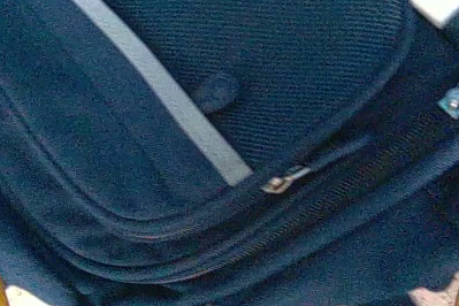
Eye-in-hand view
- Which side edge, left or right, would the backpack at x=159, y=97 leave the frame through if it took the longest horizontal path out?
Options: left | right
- right
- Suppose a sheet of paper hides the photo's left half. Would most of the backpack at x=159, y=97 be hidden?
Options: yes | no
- yes
